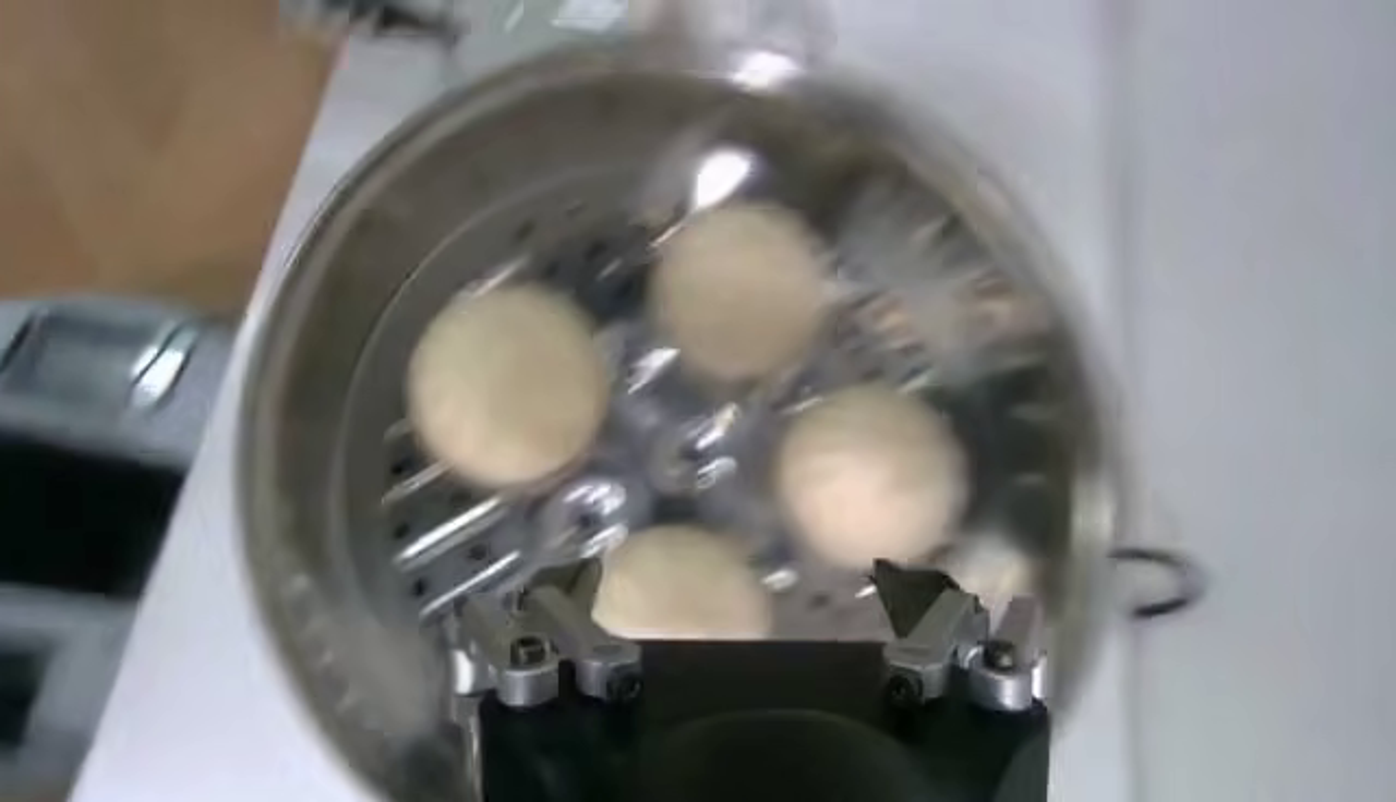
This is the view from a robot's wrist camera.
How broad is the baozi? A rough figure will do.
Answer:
I'd estimate 77 millimetres.
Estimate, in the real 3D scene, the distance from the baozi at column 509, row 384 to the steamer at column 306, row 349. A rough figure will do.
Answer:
About 67 millimetres, straight-line.
